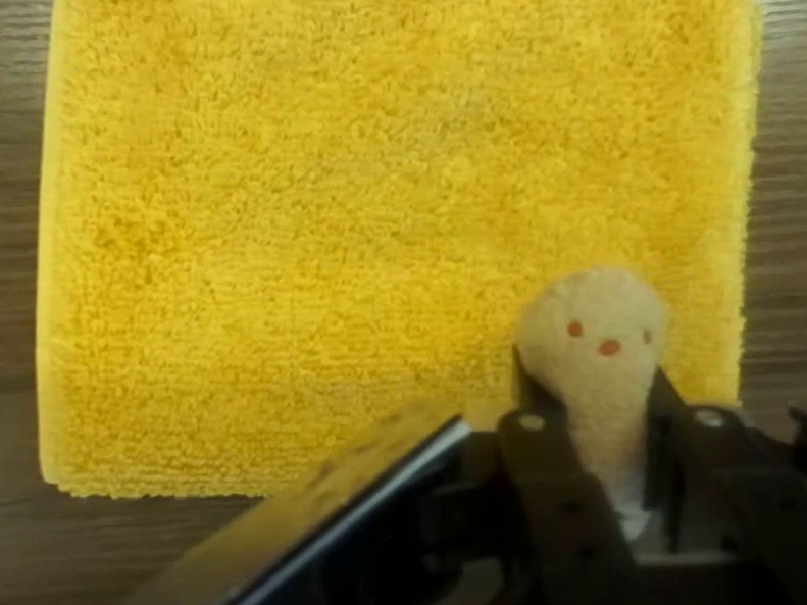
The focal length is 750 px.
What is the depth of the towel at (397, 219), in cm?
20.6
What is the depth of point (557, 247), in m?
0.208
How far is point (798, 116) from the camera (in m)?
0.224
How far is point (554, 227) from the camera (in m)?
0.208
